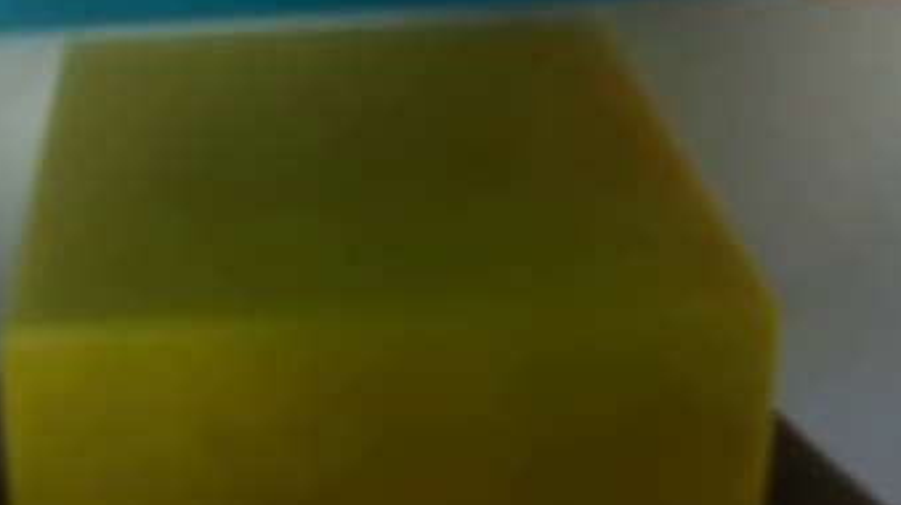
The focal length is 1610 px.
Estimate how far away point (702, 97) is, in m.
0.136
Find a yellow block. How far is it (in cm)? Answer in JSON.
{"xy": [392, 349], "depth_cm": 9.8}
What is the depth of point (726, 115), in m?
0.137
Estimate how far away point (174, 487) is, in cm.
10.1
